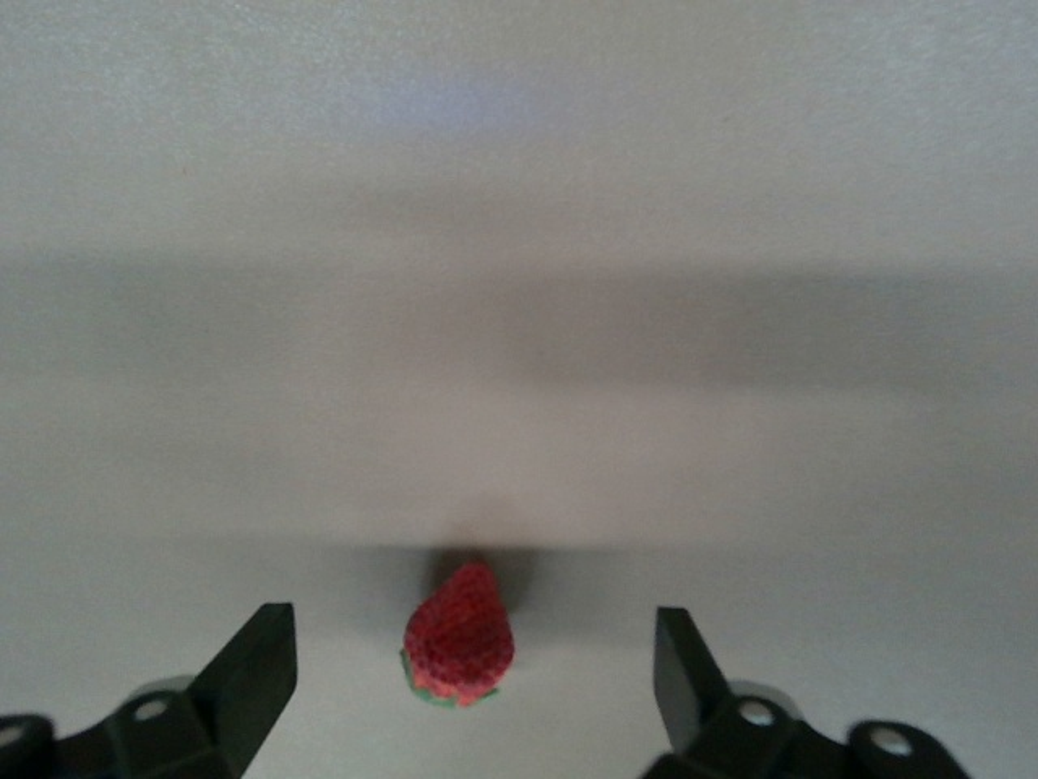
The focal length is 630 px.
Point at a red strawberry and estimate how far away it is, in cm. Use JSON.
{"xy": [459, 648], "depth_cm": 16.9}
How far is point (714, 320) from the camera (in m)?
0.159
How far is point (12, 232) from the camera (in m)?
0.157
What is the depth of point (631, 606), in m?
0.189
